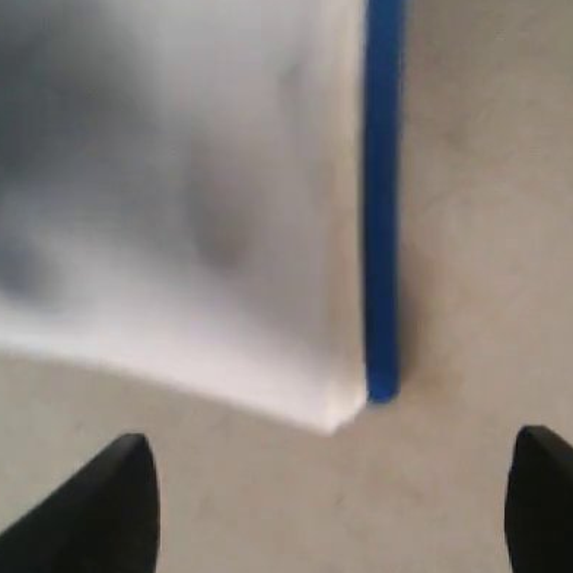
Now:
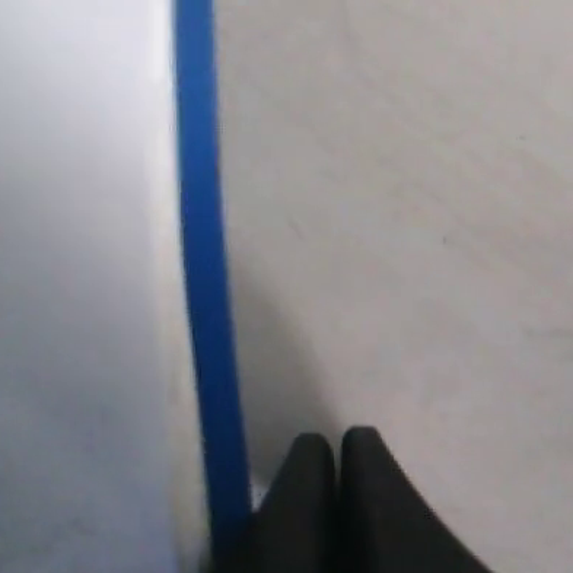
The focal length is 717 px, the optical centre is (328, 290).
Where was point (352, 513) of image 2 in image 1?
on the gripper
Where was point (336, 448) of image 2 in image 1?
on the gripper
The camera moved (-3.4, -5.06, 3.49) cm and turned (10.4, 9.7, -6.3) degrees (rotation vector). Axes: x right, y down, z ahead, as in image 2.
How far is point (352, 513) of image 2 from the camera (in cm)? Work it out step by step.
Same point in image 1: it moves with the camera, so can't triangulate
Depth ≈ 9.1 cm
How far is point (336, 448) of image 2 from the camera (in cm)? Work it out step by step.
Same point in image 1: it moves with the camera, so can't triangulate
Depth ≈ 11.2 cm
